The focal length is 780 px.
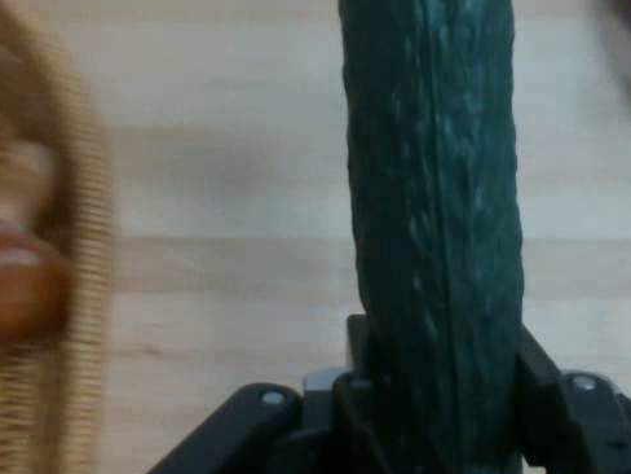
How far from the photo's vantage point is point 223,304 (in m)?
0.33

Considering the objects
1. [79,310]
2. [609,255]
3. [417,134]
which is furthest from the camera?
[609,255]

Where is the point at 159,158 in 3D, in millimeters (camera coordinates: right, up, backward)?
(-67, 34, -335)

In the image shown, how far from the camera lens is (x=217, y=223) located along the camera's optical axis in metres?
0.33

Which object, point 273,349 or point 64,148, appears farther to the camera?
point 273,349

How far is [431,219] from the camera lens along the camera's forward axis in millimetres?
142

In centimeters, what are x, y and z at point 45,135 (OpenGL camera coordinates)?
(-10.5, 4.0, -30.6)

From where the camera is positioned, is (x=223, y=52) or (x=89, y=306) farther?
(x=223, y=52)

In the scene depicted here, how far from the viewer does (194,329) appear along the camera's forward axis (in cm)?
32.9

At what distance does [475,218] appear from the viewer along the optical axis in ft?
0.47

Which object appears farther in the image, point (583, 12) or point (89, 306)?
point (583, 12)

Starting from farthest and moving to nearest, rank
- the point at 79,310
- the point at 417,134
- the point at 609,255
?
1. the point at 609,255
2. the point at 79,310
3. the point at 417,134

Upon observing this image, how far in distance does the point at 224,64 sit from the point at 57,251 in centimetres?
10.6

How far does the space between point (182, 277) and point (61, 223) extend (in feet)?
0.18

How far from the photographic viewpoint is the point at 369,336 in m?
0.16

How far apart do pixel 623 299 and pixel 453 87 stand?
0.22 metres

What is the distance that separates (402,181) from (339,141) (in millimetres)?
192

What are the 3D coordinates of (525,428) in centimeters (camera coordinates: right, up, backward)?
(3.9, -3.5, -14.6)

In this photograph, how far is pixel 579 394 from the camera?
12.9 centimetres

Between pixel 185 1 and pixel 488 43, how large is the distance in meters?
0.23

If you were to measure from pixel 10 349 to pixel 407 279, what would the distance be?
8.87 inches

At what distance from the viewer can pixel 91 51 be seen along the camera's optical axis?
34.0 centimetres

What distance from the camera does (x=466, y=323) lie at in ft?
0.47
